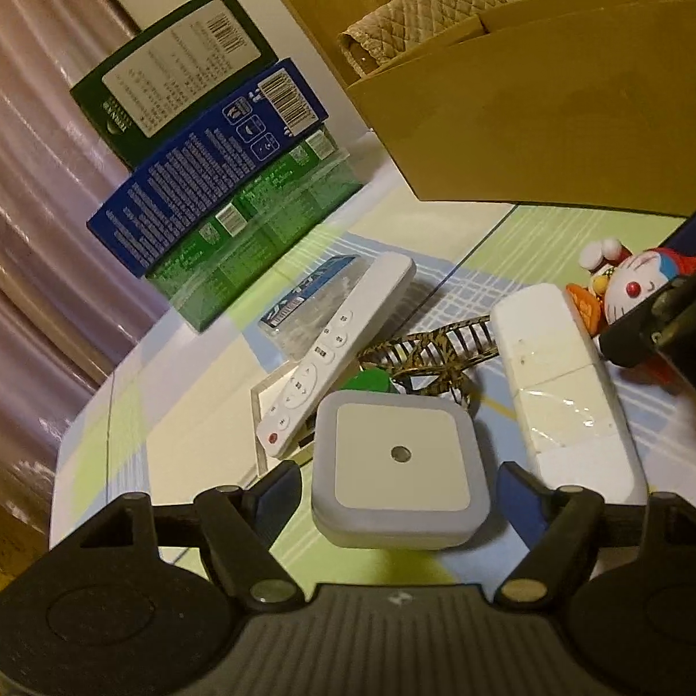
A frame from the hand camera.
Query: Estimate the square night light's real width, not how big it looks in the image.
Result: I'd put it at 6.0 cm.
Query: Compute the depth of the square night light in camera coordinates.
Result: Looks like 14.4 cm.
